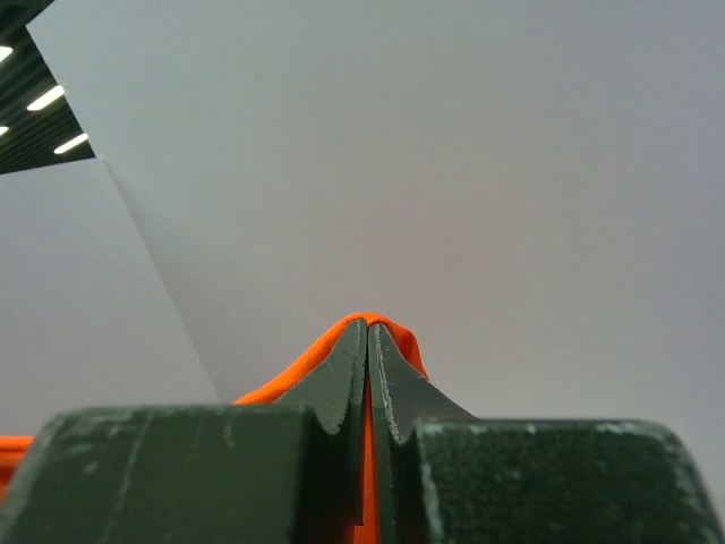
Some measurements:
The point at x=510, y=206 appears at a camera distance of 67 centimetres.
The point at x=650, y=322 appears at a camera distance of 65 centimetres.
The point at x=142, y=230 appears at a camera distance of 99 centimetres.
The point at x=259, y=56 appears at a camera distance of 72 centimetres.
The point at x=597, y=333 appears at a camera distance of 69 centimetres.
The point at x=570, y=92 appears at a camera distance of 58 centimetres.
